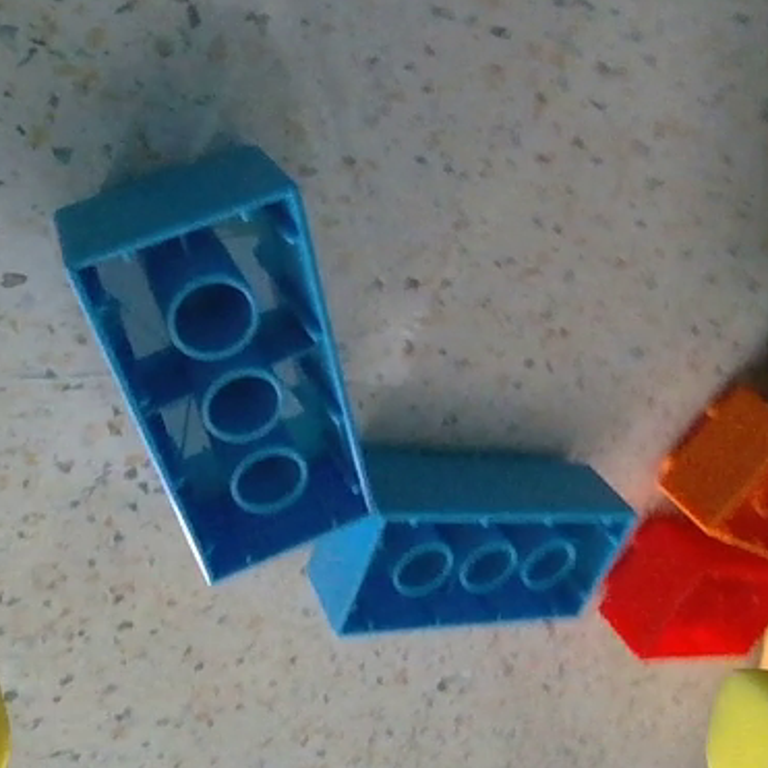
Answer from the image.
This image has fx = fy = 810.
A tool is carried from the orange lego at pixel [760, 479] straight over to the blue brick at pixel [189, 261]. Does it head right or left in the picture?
left
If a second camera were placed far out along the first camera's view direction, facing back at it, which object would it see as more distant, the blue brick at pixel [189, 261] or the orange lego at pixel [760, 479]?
the blue brick
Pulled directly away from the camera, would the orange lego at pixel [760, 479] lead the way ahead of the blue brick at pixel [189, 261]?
yes
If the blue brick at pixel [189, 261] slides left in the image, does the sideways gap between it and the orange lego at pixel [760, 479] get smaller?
no
